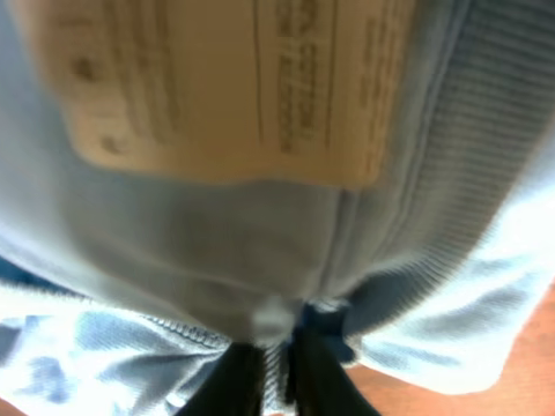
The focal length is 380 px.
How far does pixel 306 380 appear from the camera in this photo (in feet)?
0.222

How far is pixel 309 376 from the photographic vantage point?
0.067 meters

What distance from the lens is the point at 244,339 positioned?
0.268 feet

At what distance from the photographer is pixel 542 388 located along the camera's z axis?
16.1 cm
